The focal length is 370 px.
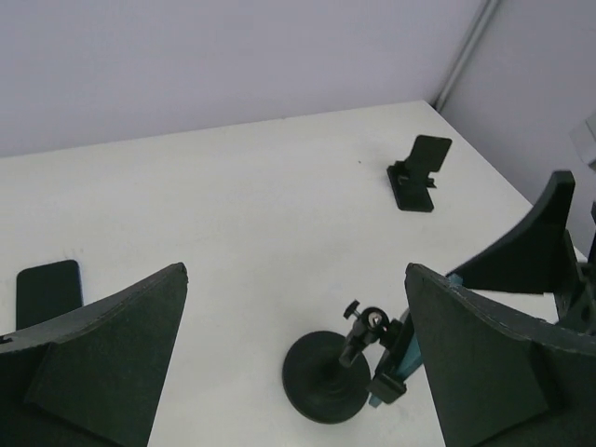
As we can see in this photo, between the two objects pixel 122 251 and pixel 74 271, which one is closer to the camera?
pixel 74 271

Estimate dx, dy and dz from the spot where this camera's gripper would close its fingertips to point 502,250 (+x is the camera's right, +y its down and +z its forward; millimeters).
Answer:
(152, -2, 120)

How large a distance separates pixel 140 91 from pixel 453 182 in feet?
2.00

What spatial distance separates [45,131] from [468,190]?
77.0cm

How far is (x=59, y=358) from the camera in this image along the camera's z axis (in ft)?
0.23

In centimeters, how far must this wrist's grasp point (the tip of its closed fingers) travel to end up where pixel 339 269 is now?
42.6

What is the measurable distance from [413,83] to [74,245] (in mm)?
776

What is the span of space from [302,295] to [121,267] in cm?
25.6

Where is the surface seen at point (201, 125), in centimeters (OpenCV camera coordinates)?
(-18.8, -19.8, 69.4)

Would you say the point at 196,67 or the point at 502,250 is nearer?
the point at 502,250

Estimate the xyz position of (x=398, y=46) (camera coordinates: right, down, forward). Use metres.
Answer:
(0.204, -0.381, 0.755)

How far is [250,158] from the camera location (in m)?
0.68

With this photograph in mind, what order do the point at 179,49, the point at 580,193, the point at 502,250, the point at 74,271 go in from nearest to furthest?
the point at 502,250 < the point at 74,271 < the point at 179,49 < the point at 580,193

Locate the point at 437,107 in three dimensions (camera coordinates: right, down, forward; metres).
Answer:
(0.357, -0.317, 0.947)

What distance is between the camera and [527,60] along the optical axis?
2.420ft

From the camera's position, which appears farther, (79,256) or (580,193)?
(580,193)

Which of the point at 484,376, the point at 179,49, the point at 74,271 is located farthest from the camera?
the point at 179,49

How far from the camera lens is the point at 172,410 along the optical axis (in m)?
0.41

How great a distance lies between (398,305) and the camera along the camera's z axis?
1.792 feet

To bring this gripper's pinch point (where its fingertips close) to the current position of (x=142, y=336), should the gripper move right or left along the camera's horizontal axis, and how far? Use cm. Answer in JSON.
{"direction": "left", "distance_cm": 4.5}

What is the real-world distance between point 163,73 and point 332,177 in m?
0.34

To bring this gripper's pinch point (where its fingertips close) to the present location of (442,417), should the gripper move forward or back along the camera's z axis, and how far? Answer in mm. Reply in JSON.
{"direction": "back", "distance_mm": 38}

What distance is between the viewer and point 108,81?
22.01 inches

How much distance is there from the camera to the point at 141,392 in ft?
0.35

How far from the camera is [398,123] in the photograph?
835mm

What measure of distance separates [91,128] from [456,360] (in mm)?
671

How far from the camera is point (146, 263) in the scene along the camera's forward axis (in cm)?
51.7
